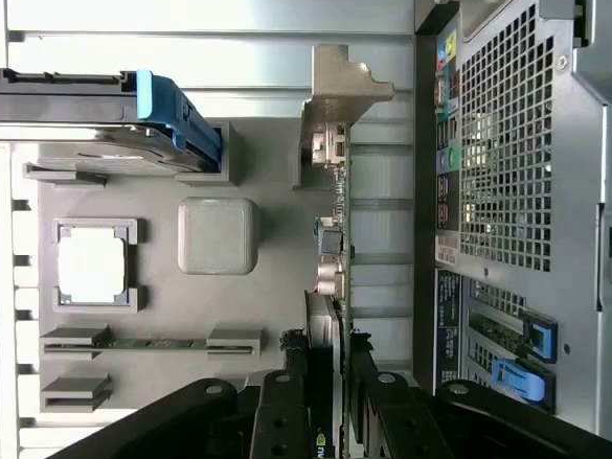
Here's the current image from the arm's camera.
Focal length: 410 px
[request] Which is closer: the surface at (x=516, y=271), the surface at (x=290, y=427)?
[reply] the surface at (x=290, y=427)
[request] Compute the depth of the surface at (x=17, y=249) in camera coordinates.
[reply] ~292 mm
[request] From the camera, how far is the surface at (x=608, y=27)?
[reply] ~143 mm
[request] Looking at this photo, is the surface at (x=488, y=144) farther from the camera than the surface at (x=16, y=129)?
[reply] yes
